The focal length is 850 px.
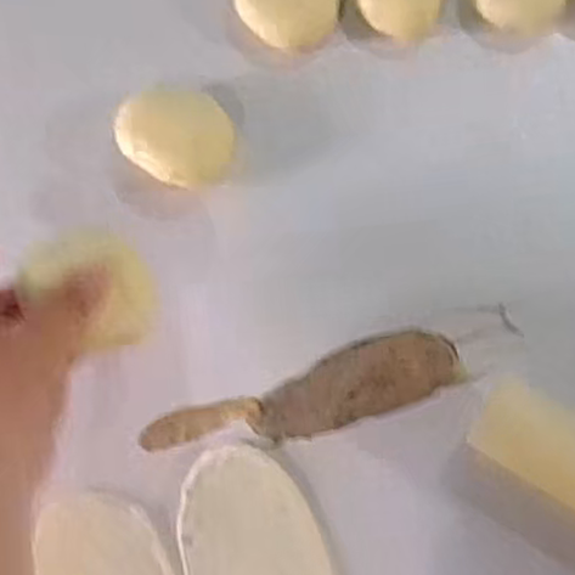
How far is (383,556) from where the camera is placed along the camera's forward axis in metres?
0.505

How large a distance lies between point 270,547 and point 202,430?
0.083 metres

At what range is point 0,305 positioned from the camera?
1.547 feet

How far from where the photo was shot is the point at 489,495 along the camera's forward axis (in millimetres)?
499

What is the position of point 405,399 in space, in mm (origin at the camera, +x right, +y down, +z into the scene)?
(75, 71, 527)

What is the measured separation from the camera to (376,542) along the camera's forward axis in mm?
507

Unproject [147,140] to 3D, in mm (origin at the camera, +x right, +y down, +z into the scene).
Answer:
(-83, -88, 554)

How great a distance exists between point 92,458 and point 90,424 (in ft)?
0.070

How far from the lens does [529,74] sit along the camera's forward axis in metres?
0.586

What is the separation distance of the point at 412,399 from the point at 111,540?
0.201 m

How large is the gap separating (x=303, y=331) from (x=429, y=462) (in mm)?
122

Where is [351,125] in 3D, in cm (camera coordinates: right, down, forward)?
(4.5, -10.6, 58.0)

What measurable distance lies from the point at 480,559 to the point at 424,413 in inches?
3.76

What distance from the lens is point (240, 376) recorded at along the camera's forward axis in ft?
1.795

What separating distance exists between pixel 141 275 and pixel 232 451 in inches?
4.77

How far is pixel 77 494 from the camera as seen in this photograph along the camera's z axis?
0.524 meters

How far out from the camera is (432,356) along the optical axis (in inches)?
20.91

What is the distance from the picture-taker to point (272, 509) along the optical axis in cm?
51.5
